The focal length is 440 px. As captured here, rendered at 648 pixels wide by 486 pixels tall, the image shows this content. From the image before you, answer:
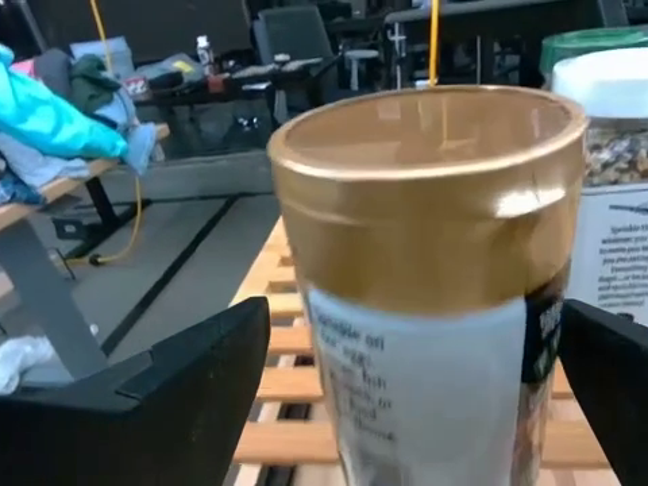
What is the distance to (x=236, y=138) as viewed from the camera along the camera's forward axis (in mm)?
3480

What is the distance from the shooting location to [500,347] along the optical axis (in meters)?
0.07

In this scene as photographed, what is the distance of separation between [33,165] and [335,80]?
184.3 cm

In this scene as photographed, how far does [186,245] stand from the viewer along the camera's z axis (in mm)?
2369

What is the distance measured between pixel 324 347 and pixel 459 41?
1.02 meters

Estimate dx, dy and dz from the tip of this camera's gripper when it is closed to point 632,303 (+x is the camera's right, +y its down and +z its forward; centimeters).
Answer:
(9.3, 0.2, 4.1)

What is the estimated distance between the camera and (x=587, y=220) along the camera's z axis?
13.5 centimetres

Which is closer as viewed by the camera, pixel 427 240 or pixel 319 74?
pixel 427 240

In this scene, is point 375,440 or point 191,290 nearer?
point 375,440

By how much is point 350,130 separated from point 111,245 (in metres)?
2.72

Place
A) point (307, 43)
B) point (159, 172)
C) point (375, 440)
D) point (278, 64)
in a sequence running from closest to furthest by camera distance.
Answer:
point (375, 440) < point (278, 64) < point (307, 43) < point (159, 172)

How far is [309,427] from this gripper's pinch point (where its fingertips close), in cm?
7.2

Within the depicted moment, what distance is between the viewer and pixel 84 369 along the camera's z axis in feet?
4.77

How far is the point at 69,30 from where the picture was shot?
9.957 feet

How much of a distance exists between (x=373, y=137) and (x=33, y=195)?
0.99 metres

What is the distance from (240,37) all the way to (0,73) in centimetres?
224.4

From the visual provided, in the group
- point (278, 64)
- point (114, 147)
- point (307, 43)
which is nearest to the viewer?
point (114, 147)

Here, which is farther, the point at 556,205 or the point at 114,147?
the point at 114,147

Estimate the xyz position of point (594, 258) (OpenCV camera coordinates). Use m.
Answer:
(0.093, 0.005, 0.141)

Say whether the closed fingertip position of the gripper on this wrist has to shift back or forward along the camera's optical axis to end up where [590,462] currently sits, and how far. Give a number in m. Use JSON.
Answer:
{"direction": "forward", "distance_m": 0.020}

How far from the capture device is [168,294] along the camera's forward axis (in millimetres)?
1969

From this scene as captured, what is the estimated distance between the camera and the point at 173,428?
6.5 centimetres

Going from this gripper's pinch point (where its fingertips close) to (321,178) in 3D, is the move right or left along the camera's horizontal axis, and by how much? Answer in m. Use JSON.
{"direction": "left", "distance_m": 0.020}

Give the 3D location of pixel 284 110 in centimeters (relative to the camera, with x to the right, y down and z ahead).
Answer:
(-25.0, -85.8, 285.6)

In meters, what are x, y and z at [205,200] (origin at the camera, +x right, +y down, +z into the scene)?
(-0.766, -0.279, 2.939)

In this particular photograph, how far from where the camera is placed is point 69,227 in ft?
8.84

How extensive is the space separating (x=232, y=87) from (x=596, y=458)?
1.90 m
